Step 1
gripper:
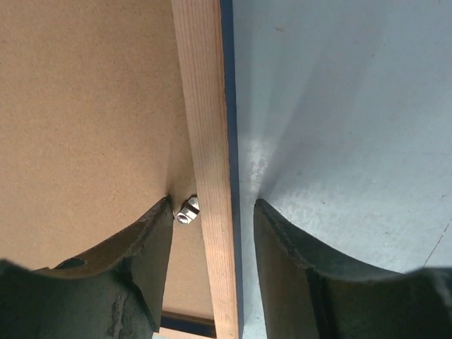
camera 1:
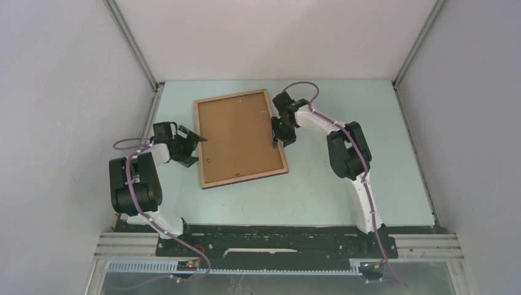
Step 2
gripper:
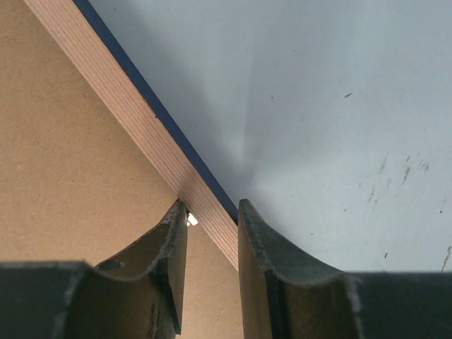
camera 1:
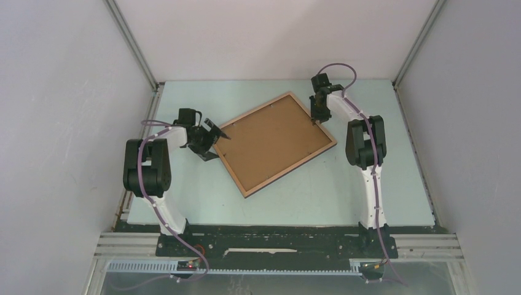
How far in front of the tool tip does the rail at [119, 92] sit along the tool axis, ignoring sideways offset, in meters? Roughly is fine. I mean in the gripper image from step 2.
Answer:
0.02 meters in the pointing direction.
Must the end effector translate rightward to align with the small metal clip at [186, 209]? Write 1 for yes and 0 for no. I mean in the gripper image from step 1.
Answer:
0
